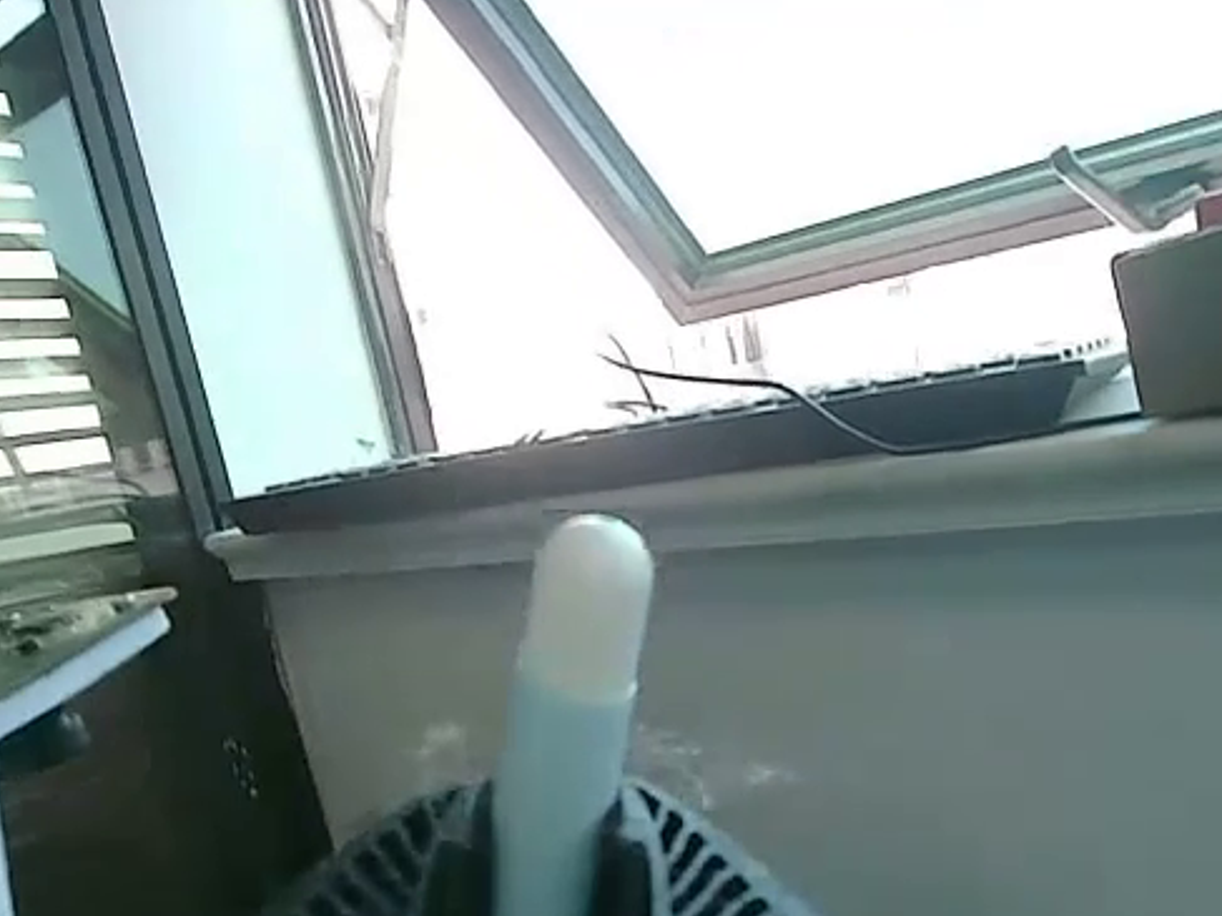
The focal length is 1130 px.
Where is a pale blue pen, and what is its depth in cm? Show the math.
Pixel: (553, 716)
Edge pixels: (492, 847), (593, 867)
Size in pixels = √((593 - 492)² + (867 - 847)²) = 103 px
Real size ≈ 1.1 cm
Depth = focal length · real size / size in pixels = 1130 · 1.1 / 103 = 12.1 cm
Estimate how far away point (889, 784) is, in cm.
49.0
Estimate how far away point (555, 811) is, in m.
0.119
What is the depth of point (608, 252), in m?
1.117
